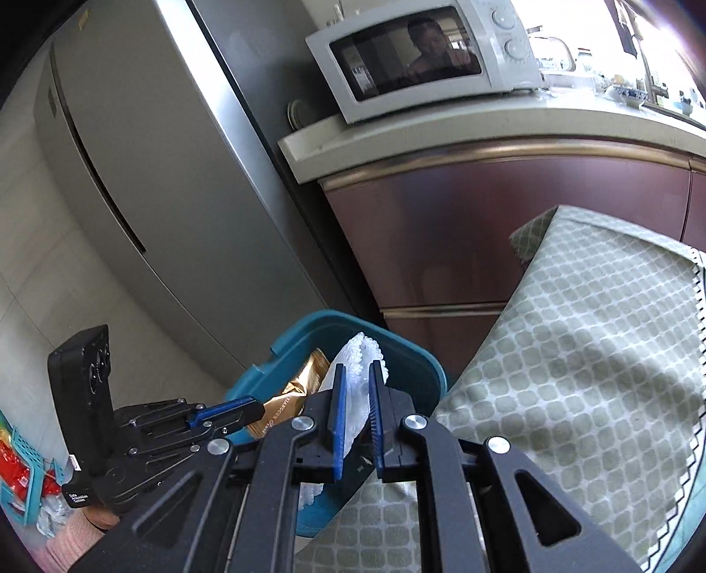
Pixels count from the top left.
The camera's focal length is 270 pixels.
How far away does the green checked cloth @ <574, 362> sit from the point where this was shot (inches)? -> 4.3 inches
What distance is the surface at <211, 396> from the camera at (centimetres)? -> 118.0 centimetres
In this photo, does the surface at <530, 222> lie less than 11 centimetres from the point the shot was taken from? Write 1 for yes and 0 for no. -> 0
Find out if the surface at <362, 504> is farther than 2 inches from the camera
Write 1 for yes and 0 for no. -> 1
